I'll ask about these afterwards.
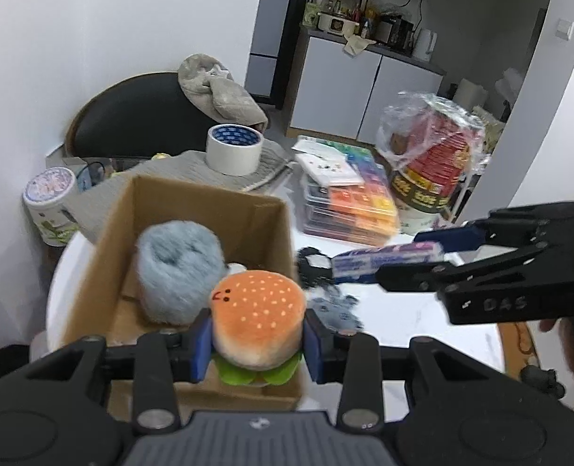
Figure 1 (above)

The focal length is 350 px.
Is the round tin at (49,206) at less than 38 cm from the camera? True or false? false
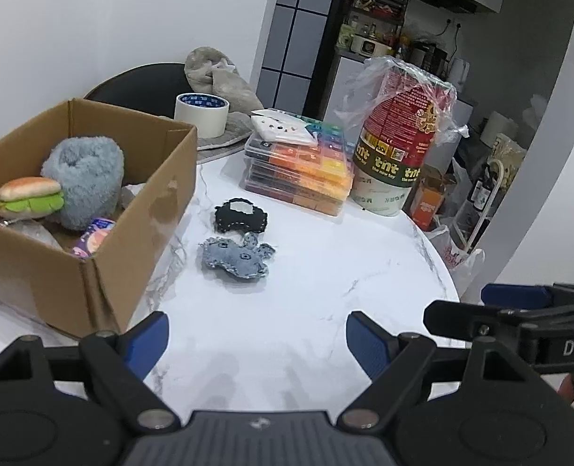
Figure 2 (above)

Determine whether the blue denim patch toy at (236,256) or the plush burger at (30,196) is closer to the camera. The nearer one is the plush burger.
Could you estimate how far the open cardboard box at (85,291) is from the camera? 16.6 cm, roughly.
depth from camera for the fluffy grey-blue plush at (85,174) Roughly 26.0 cm from the viewpoint.
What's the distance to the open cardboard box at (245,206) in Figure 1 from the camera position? Roughly 33.9 cm from the viewpoint.
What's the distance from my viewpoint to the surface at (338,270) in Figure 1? About 23.8 cm from the camera.
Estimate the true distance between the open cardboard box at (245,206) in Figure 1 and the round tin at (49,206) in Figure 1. My estimate is 51.8 cm.
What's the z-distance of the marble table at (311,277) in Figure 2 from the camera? Around 34.3 cm.
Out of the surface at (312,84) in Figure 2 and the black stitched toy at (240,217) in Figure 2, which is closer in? The black stitched toy at (240,217) in Figure 2, it seems.
